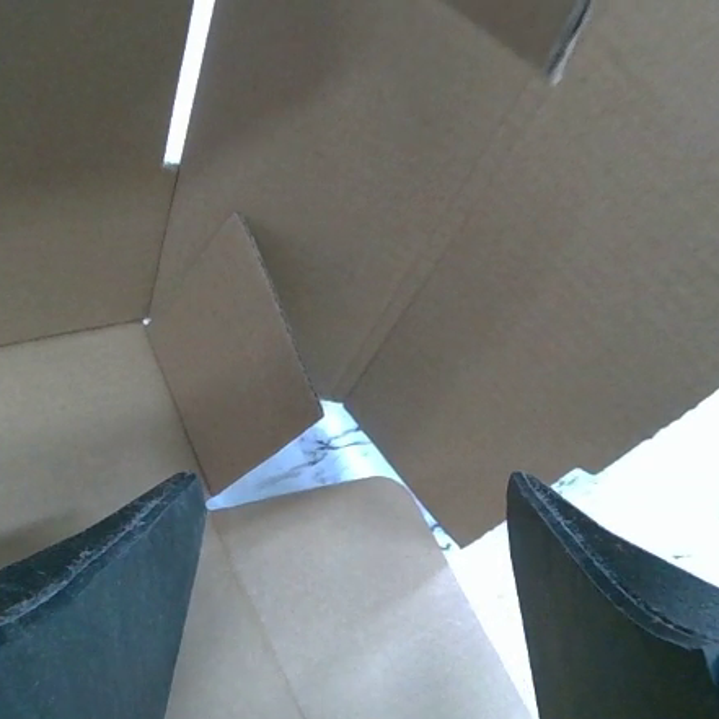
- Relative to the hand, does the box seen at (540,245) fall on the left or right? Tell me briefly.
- Right!
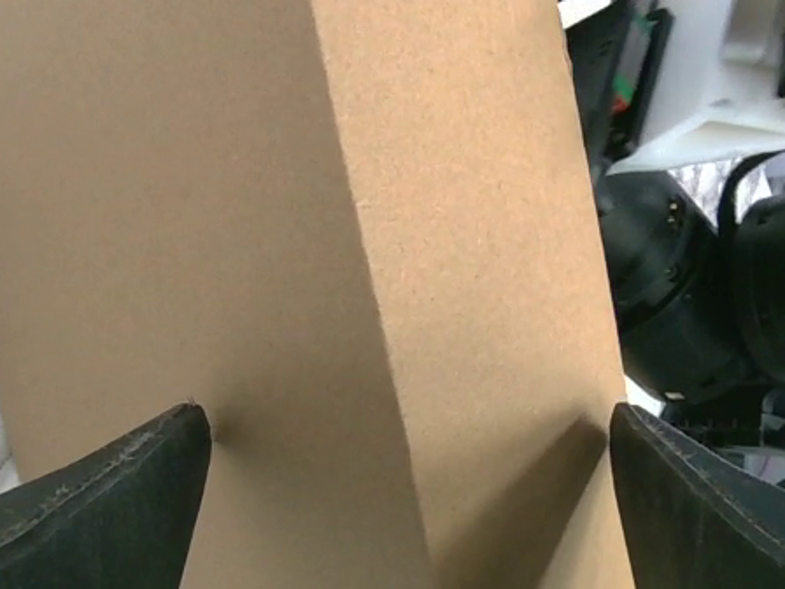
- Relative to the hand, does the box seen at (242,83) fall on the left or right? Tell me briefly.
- Left!
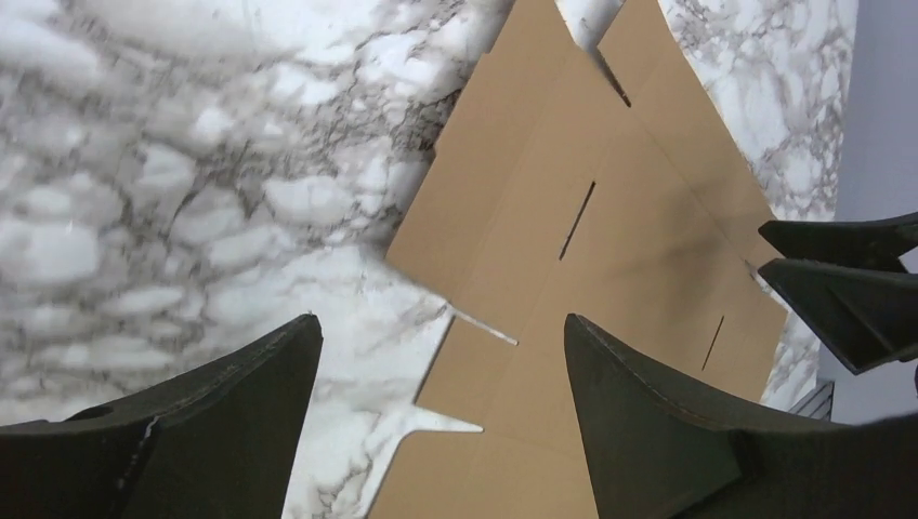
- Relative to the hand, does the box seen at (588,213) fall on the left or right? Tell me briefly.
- Right!
